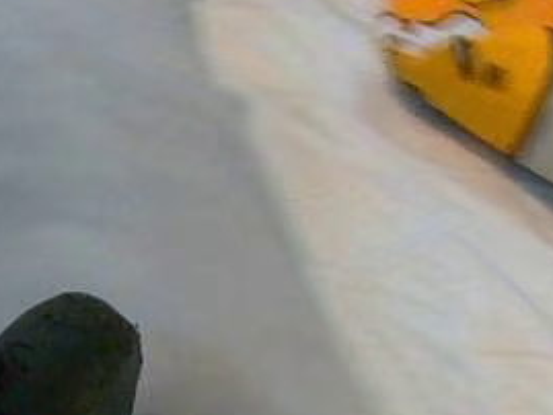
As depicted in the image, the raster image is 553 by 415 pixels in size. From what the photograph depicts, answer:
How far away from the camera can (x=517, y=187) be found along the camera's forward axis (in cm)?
39.4

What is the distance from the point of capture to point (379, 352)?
320 mm

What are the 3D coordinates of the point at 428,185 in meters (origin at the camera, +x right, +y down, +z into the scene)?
(0.074, -0.010, 0.400)

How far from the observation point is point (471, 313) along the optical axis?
334 millimetres

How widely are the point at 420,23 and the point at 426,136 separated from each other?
10.2 centimetres

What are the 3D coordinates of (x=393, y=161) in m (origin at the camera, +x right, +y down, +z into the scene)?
(0.059, -0.023, 0.416)

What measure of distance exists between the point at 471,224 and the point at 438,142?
0.066 meters

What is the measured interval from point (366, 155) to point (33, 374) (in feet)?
1.149

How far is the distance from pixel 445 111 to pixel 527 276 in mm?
109

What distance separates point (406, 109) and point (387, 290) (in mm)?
141

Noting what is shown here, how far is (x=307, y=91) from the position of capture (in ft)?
1.550

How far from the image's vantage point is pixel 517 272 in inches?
13.77

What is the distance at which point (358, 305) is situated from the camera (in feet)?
1.116

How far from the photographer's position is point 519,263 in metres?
0.353

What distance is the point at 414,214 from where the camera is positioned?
383 millimetres

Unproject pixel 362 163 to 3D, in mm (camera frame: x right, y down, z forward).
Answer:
(44, -22, 416)

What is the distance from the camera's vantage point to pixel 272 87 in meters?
0.475
